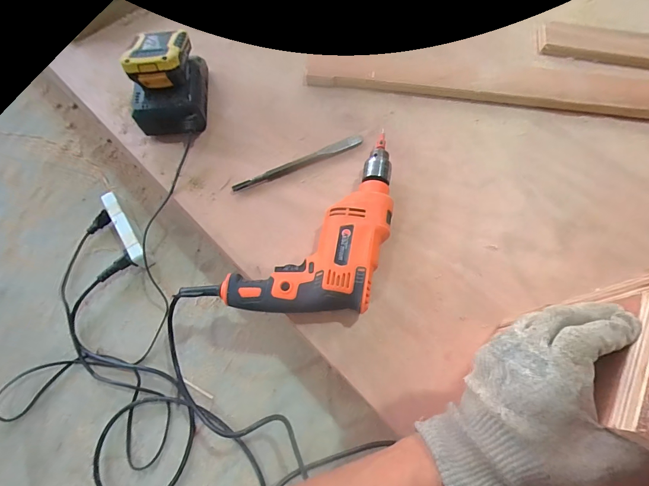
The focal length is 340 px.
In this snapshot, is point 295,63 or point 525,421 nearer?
point 525,421

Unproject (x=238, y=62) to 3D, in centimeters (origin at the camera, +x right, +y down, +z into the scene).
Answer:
(-15.2, -32.1, 60.6)

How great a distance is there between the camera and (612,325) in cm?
23.1

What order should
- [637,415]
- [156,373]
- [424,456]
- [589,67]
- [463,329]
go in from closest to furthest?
[637,415] → [424,456] → [463,329] → [156,373] → [589,67]

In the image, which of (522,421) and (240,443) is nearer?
(522,421)

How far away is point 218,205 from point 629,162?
2.120 feet

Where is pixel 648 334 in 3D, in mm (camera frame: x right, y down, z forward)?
(211, 60, 222)

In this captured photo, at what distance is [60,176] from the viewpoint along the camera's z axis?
2.047 feet

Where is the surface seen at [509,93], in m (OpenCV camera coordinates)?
(0.311, -0.251, 0.573)

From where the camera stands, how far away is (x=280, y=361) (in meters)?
0.527

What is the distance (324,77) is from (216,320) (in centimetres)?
44.2

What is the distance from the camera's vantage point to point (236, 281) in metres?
0.437

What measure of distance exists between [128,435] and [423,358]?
17.33 inches

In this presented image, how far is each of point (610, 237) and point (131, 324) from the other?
2.425 feet

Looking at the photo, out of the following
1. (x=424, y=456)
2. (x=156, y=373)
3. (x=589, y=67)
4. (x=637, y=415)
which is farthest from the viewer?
(x=589, y=67)

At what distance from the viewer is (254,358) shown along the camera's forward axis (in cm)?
53.1

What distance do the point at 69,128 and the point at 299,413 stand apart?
0.658 m

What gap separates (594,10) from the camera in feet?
2.221

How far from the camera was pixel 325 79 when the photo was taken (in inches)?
22.68

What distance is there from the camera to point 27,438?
52.6 cm

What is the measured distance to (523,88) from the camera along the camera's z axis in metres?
0.576

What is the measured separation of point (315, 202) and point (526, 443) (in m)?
0.382

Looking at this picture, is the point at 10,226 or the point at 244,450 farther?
the point at 10,226
